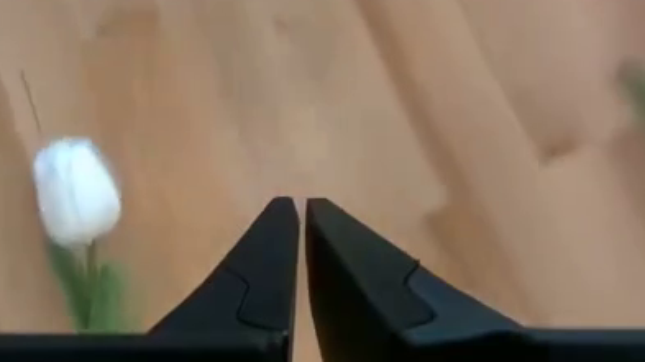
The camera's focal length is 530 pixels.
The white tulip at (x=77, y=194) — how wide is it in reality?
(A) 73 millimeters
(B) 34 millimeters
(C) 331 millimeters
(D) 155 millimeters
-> (B) 34 millimeters
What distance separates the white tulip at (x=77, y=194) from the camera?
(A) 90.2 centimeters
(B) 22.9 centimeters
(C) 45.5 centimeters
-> (B) 22.9 centimeters
